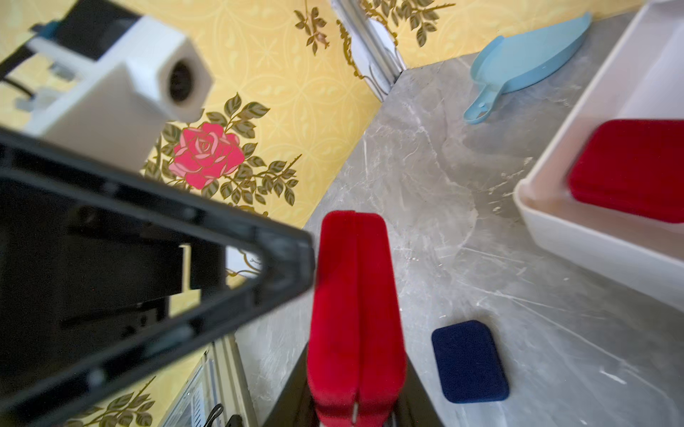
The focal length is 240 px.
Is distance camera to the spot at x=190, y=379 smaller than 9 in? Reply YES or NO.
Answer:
NO
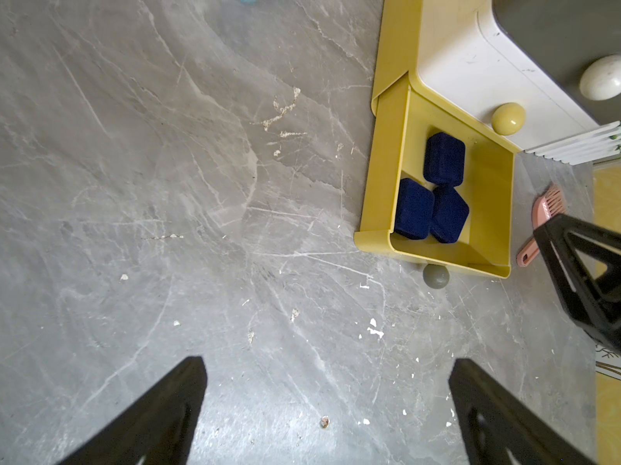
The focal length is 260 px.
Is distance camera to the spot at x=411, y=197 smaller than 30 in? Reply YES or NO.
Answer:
YES
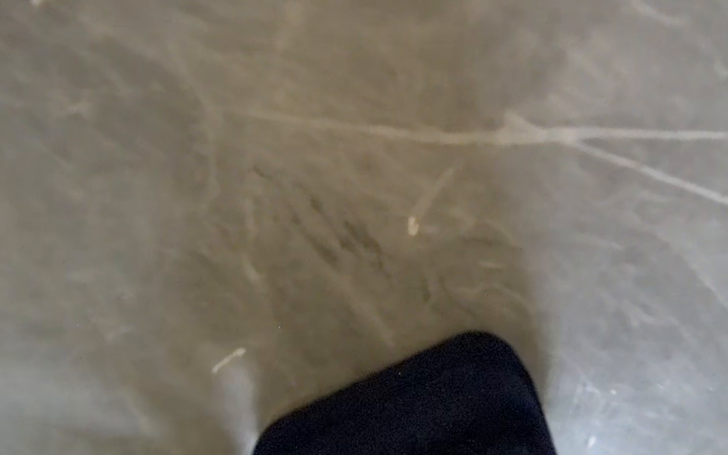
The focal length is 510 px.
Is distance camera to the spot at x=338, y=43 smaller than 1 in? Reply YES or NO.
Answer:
NO
